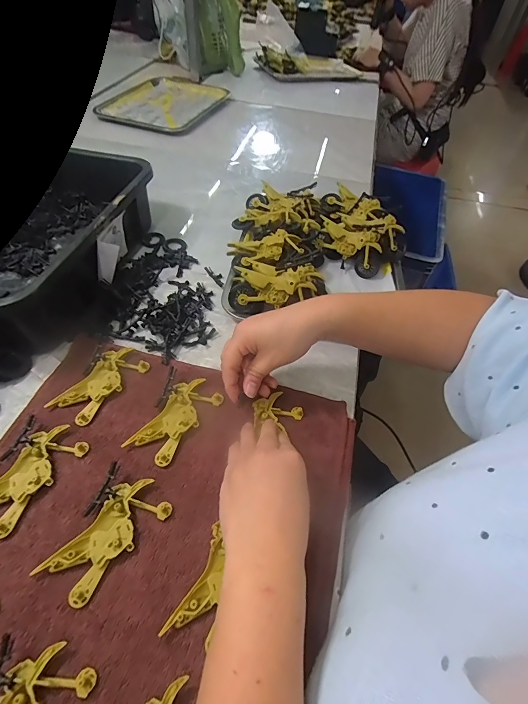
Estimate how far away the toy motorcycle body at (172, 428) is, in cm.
37.8
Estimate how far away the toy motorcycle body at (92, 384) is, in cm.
39.9
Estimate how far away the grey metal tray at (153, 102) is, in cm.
98.5
